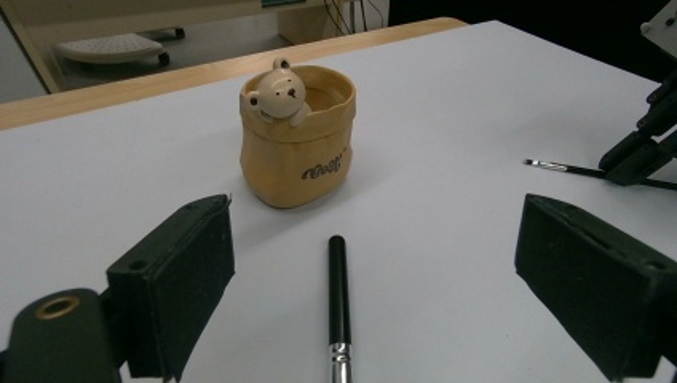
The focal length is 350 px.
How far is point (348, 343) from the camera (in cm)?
18.3
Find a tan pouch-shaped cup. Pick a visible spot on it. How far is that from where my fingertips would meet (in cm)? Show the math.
Where the fingertips would meet: at (368, 214), depth ≈ 11.4 cm
Tan pouch-shaped cup: at (294, 157), depth ≈ 22.6 cm
Forward = object depth - fingertip depth = 22.6 - 11.4 = 11.2 cm
Right of the fingertips ≈ -3.8 cm
Down from the fingertips ≈ -3.0 cm
Distance = √(forward² + right² + down²) = √(11.2² + (-3.8)² + (-3.0)²) = 12.2 cm
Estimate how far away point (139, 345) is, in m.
0.064
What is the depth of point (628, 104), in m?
0.417
